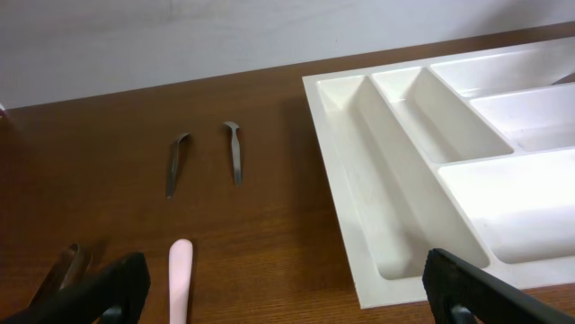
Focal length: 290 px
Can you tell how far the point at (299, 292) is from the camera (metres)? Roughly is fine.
0.24m
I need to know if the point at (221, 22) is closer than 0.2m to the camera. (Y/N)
N
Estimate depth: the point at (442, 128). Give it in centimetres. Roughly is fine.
36cm
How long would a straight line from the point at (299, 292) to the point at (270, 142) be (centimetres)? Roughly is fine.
21cm
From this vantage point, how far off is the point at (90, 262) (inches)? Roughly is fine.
11in
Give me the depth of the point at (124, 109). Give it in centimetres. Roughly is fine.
53cm
